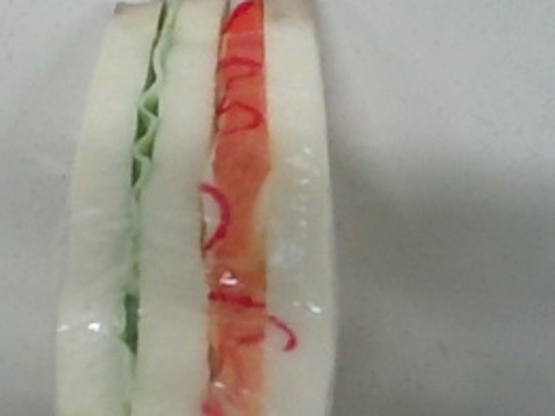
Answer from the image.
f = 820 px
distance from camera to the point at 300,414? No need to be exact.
13 centimetres
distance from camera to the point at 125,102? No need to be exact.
16 centimetres
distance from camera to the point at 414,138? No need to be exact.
20 centimetres
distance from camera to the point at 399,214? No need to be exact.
20 centimetres
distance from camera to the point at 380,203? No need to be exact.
20 centimetres
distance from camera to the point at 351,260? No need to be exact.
21 centimetres
